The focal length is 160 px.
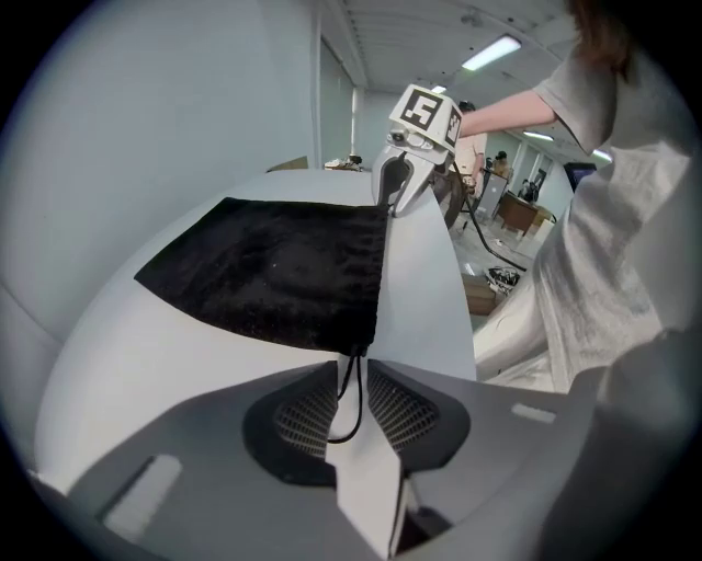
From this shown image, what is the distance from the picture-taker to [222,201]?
0.28m

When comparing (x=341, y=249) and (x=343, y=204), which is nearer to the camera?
(x=341, y=249)

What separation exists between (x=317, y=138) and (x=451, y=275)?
5.667 ft

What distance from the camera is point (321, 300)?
14.2cm

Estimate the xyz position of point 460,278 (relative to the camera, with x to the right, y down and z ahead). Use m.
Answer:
(0.130, 0.000, 0.176)

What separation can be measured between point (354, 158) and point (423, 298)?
448.5cm

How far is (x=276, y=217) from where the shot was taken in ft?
0.81

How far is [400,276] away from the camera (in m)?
0.17

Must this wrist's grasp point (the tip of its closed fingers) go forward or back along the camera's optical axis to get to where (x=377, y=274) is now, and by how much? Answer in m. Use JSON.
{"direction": "forward", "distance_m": 0.056}

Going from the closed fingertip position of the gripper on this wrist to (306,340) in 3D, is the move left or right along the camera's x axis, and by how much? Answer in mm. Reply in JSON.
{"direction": "left", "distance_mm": 42}

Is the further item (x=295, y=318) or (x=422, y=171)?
(x=422, y=171)

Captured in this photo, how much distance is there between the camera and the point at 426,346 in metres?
0.12

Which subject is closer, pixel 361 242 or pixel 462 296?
pixel 462 296

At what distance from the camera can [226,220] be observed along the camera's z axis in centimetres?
24.5

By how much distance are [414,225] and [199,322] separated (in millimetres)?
309

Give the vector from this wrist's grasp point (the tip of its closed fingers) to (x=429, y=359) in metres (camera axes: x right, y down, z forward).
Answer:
(0.053, 0.010, 0.004)

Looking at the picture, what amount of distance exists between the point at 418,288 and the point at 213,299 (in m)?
0.21

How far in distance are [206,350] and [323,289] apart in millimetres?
116

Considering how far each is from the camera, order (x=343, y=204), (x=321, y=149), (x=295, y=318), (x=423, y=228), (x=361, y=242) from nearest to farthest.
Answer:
(x=295, y=318), (x=361, y=242), (x=423, y=228), (x=343, y=204), (x=321, y=149)

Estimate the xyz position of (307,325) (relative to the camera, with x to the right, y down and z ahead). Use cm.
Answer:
(-3.4, 3.8, 12.6)

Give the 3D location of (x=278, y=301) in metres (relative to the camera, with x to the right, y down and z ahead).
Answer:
(-0.065, 0.021, 0.139)

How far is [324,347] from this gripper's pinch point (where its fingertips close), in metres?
0.03

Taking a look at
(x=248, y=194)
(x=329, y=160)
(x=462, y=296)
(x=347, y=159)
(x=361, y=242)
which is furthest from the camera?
(x=347, y=159)

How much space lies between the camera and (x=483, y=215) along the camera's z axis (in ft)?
8.75

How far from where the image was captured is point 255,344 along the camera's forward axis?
114mm

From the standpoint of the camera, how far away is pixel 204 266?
0.17m

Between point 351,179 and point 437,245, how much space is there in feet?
1.17
